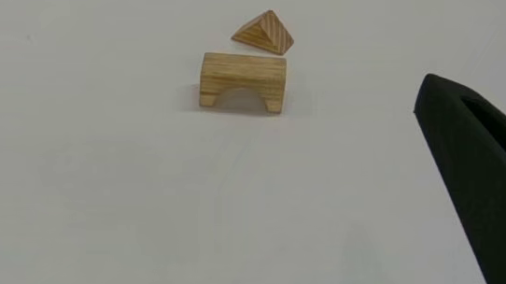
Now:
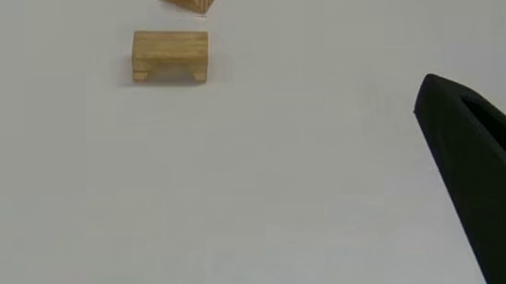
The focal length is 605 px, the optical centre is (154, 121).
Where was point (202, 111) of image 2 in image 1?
[274, 141]
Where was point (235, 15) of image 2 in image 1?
[315, 59]
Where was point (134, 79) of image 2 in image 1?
[201, 104]
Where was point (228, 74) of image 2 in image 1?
[305, 109]
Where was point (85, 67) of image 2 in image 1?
[148, 91]
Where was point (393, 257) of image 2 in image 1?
out of view
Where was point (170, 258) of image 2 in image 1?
out of view
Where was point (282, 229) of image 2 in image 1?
[369, 268]
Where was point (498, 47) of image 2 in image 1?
out of view
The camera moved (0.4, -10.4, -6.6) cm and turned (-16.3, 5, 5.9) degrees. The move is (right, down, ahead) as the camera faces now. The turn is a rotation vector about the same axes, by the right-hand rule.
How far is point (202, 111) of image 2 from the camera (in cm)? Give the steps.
Match in image 1: (274, 141)
Lens distortion: small
With the camera's turn undone = (274, 141) rotated by (16.3, -5, -5.9) degrees = (215, -43)
Shift in y = -43 − 111 = -154 px
Pixels from centre = -43 − 121 = -164 px
Depth = (focal length × move down − pixels from centre × move ahead) ÷ shift = (605 × (-10.4) − (-164) × (-6.6)) ÷ (-154) = (-6292 − 1082.4) ÷ (-154) = -7374.4 ÷ (-154) = 47.9 cm
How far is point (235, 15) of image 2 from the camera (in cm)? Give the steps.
Match in image 1: (315, 59)
Lens distortion: small
With the camera's turn undone = (315, 59) rotated by (16.3, -5, -5.9) degrees = (253, -137)
Shift in y = -137 − 15 = -152 px
Pixels from centre = -137 − 121 = -258 px
Depth = (focal length × move down − pixels from centre × move ahead) ÷ shift = (605 × (-10.4) − (-258) × (-6.6)) ÷ (-152) = (-6292 − 1702.8) ÷ (-152) = -7994.8 ÷ (-152) = 52.6 cm
